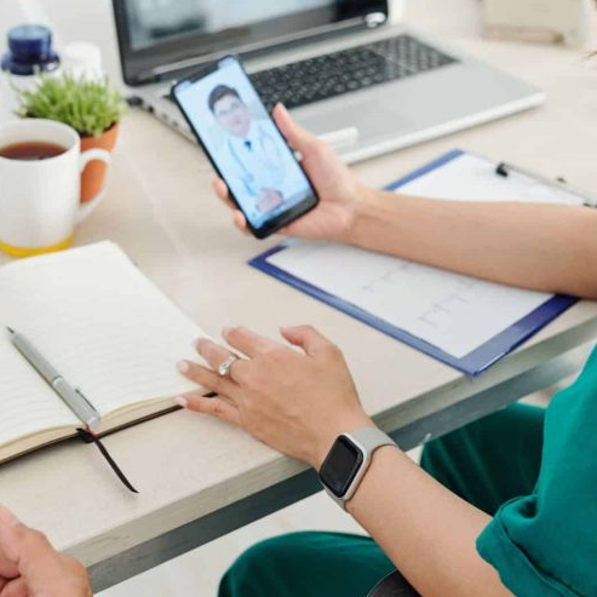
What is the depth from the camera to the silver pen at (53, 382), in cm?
101.0
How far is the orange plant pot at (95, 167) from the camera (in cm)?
127.0
